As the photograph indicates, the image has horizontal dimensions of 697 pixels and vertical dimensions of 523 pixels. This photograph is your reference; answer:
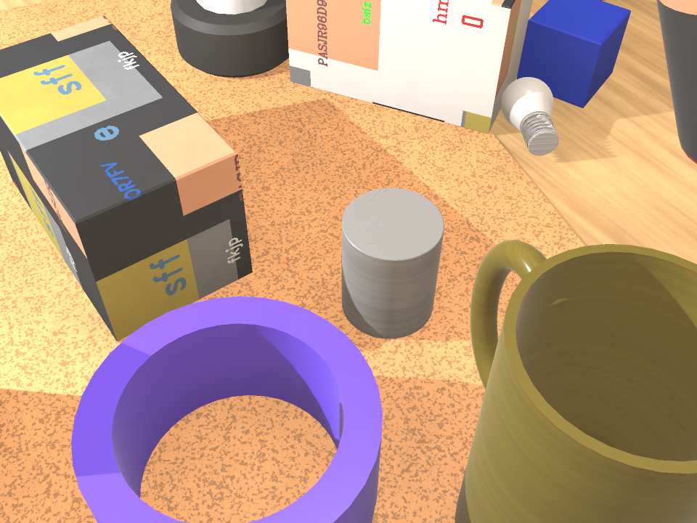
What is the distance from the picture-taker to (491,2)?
37.8cm

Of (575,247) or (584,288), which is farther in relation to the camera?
(575,247)

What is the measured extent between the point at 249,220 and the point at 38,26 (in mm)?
231

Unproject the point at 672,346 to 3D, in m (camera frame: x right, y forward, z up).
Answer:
(0.097, 0.234, -0.025)

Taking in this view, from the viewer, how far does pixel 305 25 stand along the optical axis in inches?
16.98

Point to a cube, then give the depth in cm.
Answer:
[573, 46], 43.0 cm

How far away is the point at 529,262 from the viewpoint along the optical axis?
0.236 meters

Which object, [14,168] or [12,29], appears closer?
[14,168]

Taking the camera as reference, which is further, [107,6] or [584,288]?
[107,6]

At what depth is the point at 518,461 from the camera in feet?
0.668

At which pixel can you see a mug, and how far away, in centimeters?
[597, 375], 26.1 centimeters

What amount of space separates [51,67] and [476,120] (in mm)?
219

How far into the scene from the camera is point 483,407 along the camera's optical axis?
8.93 inches

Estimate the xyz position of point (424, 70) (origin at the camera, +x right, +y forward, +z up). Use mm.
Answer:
(41, 420, 103)

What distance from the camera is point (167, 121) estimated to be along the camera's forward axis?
322mm

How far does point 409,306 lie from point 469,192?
0.102 meters

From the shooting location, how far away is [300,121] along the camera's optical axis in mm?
439

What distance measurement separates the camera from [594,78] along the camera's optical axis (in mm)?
440

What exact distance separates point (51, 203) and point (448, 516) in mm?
195
